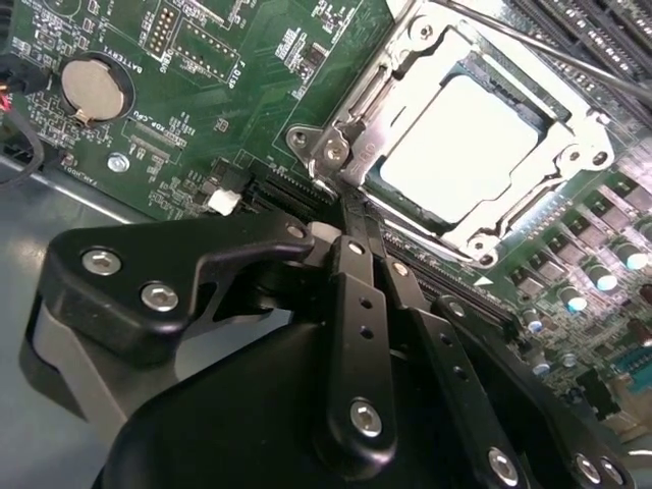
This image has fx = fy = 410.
> The cpu cover at (402, 83) and the point at (327, 216): which one is nearer to the camera?
The cpu cover at (402, 83).
> For this image, determine the depth of the thin locking lever at (571, 61). I need it in millimetres.
~127 millimetres.
> Relative to the camera, is the point at (454, 417) nearer than the point at (392, 30)?
Yep.
> How far is the point at (638, 202) from where the picture was taken in millimetres?
~148 millimetres.
> Is the point at (532, 142) farther from the camera than the point at (376, 389), or is it the other way around?
The point at (532, 142).
